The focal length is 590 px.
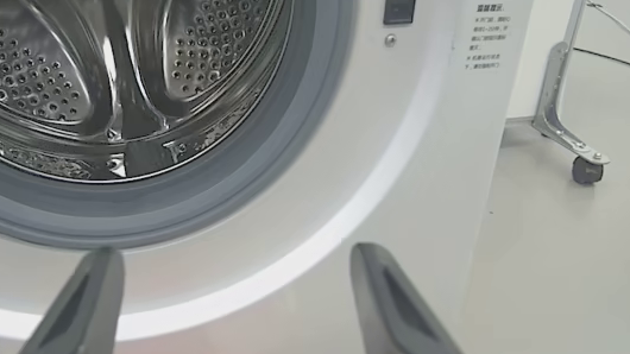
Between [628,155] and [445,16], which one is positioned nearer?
[445,16]

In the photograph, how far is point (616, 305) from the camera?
80.8 centimetres

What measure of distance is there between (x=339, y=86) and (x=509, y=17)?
112mm

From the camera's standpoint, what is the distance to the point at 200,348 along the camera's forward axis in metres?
0.435

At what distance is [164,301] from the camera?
0.420 meters

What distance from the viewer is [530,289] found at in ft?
2.708

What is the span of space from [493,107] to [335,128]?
10.7 centimetres

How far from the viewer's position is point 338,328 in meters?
0.472

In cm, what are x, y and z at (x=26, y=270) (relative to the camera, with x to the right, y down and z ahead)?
(-19.5, 6.5, 37.4)

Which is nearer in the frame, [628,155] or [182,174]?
[182,174]

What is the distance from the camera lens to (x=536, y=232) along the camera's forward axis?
3.086 feet

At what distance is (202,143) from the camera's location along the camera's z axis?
0.393m

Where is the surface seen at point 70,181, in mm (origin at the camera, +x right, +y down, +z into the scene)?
(-166, 4, 380)

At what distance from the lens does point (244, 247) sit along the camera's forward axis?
0.422 m

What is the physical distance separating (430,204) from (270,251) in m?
0.121

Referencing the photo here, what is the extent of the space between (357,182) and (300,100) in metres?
0.082

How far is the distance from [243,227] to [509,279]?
0.535 m

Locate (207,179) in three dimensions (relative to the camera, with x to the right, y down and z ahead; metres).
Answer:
(-0.072, 0.003, 0.388)

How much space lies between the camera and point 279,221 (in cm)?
42.0

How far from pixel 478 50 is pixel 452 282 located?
0.198m
